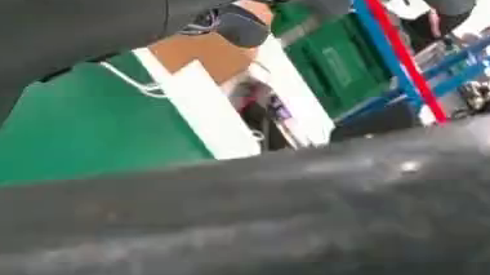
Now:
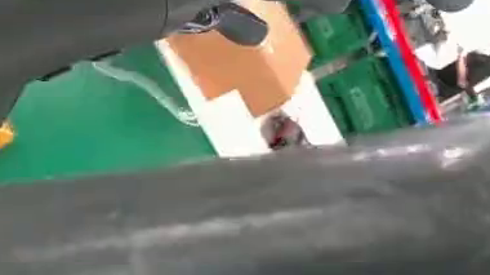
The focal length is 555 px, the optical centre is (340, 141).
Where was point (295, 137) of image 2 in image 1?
[268, 100]
